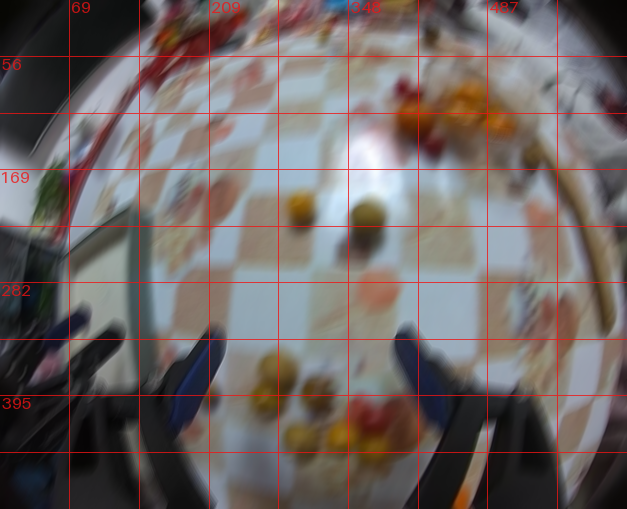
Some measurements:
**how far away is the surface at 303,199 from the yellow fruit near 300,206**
From the yellow fruit near 300,206 to the surface at 303,199 it is 5mm.

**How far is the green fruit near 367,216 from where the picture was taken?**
In camera coordinates, the green fruit near 367,216 has a depth of 154mm.

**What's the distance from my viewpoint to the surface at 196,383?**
In this image, the depth of the surface at 196,383 is roughly 77mm.

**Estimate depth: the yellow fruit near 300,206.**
The yellow fruit near 300,206 appears at a camera distance of 174mm.

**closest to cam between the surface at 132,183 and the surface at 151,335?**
Of the surface at 132,183 and the surface at 151,335, the one in front from the camera's view is the surface at 151,335.

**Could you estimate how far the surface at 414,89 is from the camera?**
The range from the camera to the surface at 414,89 is 180mm.

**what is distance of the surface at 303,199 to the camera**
Looking through the camera, the surface at 303,199 is about 173mm away.

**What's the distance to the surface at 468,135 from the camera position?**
The camera sees the surface at 468,135 at a depth of 141mm.

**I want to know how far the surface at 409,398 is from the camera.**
The surface at 409,398 lies at roughly 138mm from the camera.

